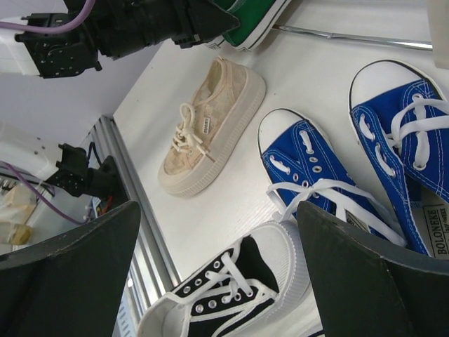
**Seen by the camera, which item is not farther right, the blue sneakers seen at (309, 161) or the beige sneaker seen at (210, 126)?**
The beige sneaker

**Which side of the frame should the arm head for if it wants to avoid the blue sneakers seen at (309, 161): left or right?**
Left

